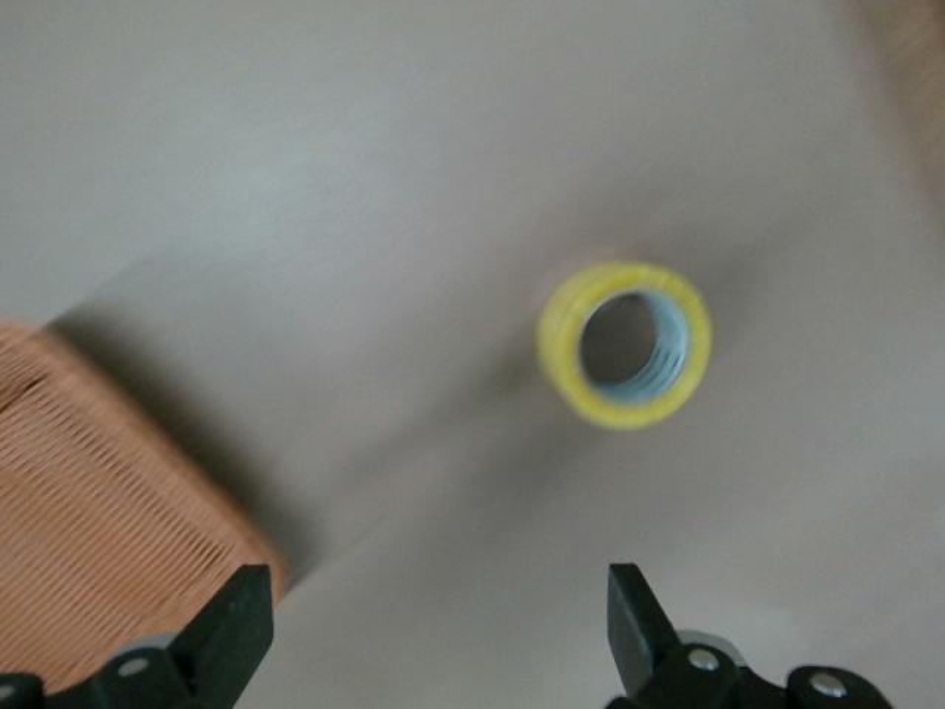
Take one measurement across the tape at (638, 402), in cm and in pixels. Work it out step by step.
Real size ≈ 11.4 cm
Edge pixels: (624, 263), (624, 429)
Size in pixels = 429 - 263 = 166 px
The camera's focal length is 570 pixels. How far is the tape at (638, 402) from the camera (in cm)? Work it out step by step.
Distance from the camera = focal length · real size / size in pixels = 570 · 11.4 / 166 = 39.1 cm
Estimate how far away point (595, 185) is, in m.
0.40
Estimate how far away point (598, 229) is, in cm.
40.9
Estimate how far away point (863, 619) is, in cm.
51.2
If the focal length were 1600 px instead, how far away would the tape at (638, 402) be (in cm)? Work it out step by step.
Distance from the camera = focal length · real size / size in pixels = 1600 · 11.4 / 166 = 109.9 cm
